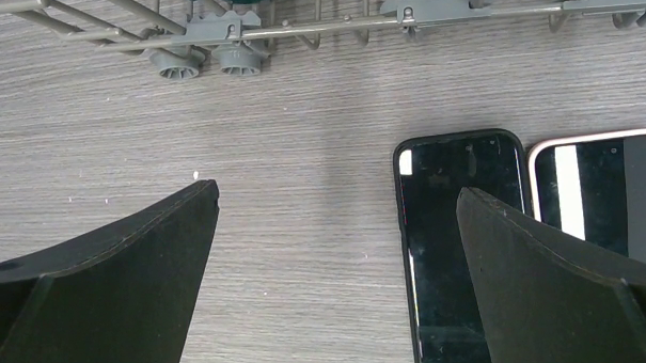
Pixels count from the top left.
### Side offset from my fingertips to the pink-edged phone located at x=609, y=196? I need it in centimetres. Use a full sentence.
The lateral shift required before the jaws line up with the pink-edged phone located at x=609, y=196 is 14.8 cm to the right.

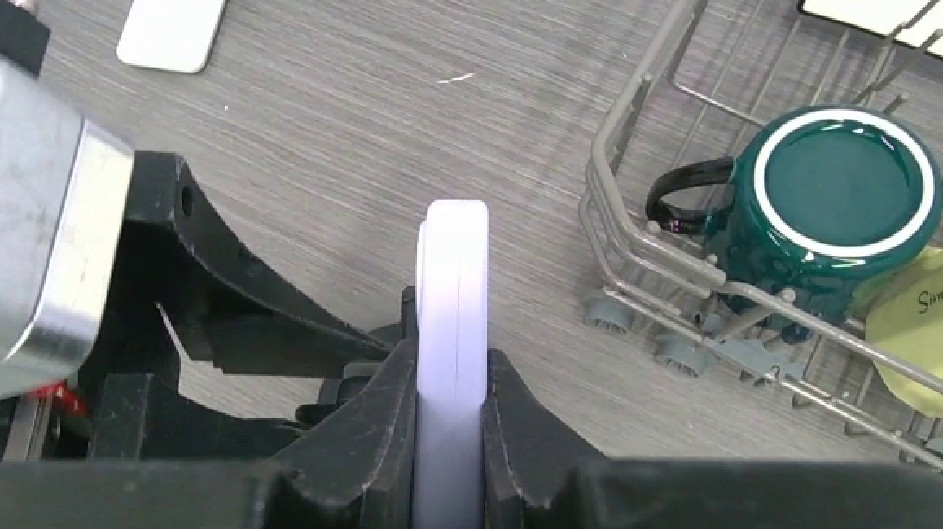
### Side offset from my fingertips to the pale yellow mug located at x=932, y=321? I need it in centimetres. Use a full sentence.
The lateral shift required before the jaws line up with the pale yellow mug located at x=932, y=321 is 21.0 cm to the right.

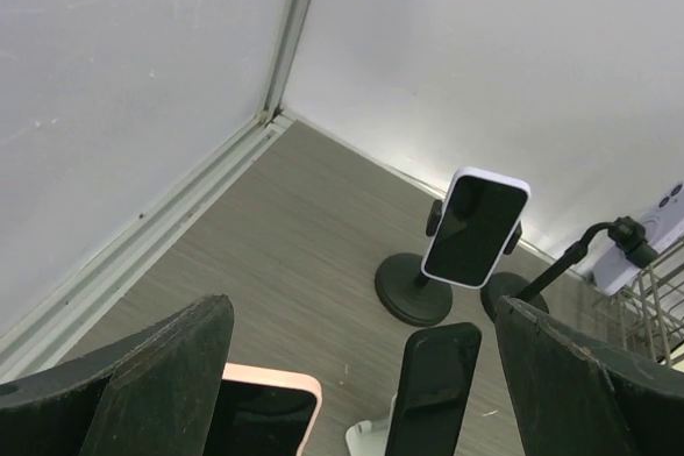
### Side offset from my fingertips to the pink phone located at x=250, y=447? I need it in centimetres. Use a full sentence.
The lateral shift required before the jaws line up with the pink phone located at x=250, y=447 is 7.4 cm to the left.

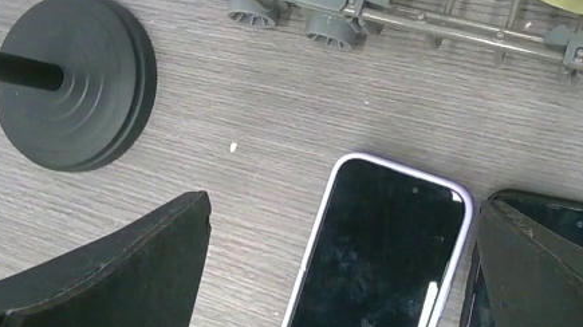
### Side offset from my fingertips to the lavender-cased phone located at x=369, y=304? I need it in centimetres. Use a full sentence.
The lateral shift required before the jaws line up with the lavender-cased phone located at x=369, y=304 is 1.2 cm to the right.

